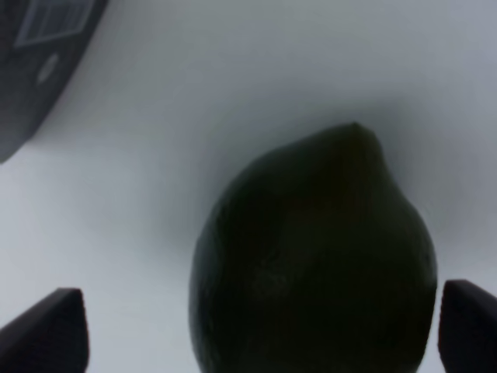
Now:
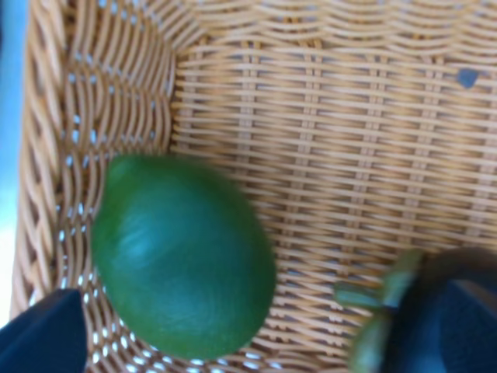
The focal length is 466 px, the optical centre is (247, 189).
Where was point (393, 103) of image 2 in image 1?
out of view
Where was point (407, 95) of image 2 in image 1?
out of view
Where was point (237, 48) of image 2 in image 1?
out of view
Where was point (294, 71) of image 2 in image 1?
out of view
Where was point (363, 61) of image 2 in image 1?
out of view
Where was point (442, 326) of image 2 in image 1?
on the gripper
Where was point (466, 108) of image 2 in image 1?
out of view
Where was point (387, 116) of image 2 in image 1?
out of view
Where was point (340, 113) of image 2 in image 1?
out of view
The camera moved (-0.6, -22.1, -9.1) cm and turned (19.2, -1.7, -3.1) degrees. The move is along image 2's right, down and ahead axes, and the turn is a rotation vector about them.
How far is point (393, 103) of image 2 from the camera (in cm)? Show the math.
Match in image 1: out of view, so can't triangulate
Depth by eye ≈ 19.1 cm
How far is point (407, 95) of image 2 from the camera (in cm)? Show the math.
Match in image 1: out of view, so can't triangulate
Depth by eye ≈ 19.0 cm
